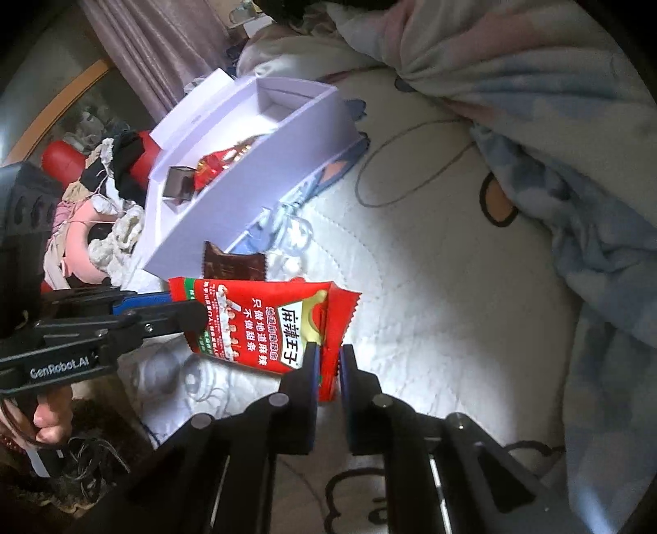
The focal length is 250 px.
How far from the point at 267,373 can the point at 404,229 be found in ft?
0.438

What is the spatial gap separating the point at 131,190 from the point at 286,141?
0.709 metres

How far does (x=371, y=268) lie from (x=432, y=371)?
0.073m

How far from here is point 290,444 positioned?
0.062 metres

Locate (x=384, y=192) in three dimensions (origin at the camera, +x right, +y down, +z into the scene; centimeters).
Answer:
(4.3, -6.9, 17.4)

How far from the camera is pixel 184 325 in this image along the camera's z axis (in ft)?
0.429

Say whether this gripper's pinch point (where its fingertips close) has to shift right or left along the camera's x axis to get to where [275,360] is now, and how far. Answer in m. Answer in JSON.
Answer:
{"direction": "left", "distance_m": 0.030}

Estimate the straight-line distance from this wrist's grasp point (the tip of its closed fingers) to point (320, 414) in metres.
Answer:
0.042

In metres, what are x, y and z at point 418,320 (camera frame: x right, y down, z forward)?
(0.052, 0.019, 0.138)

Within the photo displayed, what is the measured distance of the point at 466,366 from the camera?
0.120 meters

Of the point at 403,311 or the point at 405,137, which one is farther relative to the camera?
the point at 405,137

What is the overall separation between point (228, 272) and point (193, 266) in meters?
0.054

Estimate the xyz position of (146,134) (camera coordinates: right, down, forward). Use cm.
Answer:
(-56.1, -47.7, 53.7)

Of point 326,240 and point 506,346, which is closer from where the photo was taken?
point 506,346

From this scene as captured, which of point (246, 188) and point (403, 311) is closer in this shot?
point (403, 311)

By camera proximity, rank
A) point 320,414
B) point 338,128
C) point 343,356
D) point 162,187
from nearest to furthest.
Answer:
point 343,356
point 320,414
point 338,128
point 162,187

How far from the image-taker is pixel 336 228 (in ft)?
0.580

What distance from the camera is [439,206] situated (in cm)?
15.6

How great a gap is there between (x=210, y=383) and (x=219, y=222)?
134 millimetres

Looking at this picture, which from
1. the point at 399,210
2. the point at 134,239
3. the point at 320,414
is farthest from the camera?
the point at 134,239

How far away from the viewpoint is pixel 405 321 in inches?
5.51

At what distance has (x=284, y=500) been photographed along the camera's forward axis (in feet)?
0.410

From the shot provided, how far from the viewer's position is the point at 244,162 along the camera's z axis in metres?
0.169

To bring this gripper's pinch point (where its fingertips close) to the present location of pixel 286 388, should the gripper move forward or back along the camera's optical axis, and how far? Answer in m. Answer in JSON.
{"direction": "back", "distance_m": 0.045}

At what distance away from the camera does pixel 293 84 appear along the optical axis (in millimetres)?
210

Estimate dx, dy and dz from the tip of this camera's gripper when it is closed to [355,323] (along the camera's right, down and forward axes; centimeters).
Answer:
(1.6, -1.5, 2.1)

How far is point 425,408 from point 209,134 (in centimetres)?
41.5
